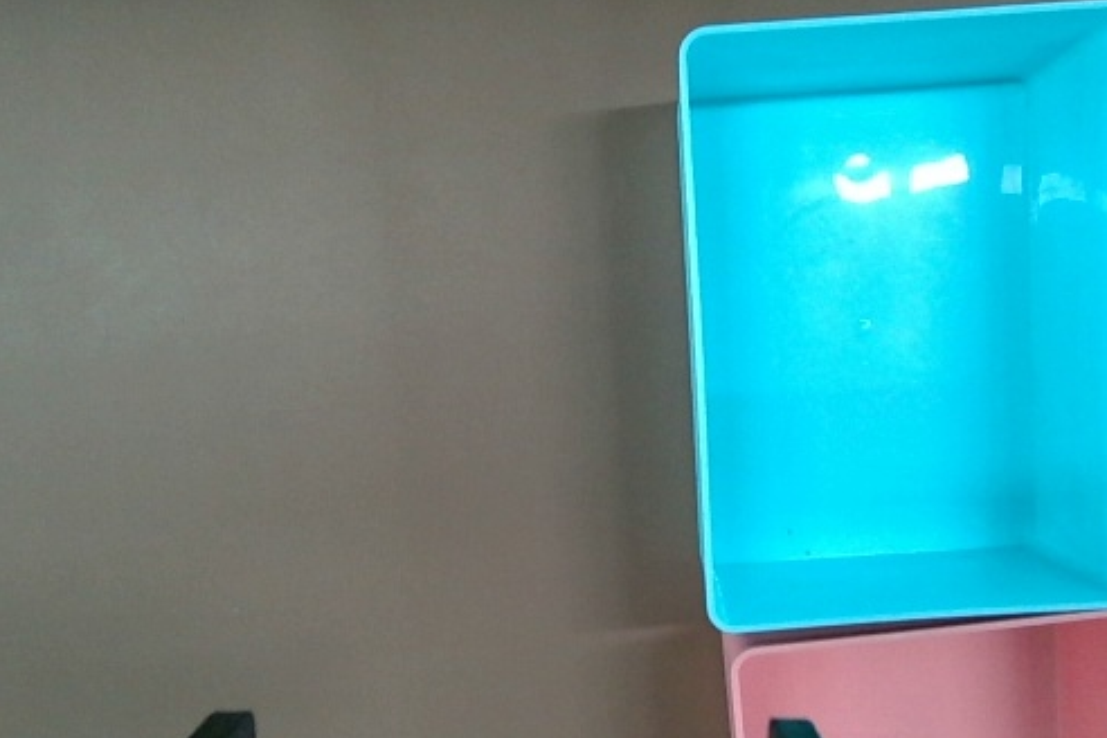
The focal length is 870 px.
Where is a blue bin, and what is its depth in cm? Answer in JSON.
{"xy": [914, 187], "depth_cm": 54.6}
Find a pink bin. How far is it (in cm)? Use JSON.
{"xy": [1004, 734], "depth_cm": 57.1}
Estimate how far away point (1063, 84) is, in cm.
50.4
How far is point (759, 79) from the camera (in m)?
0.511
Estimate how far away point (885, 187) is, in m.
0.546
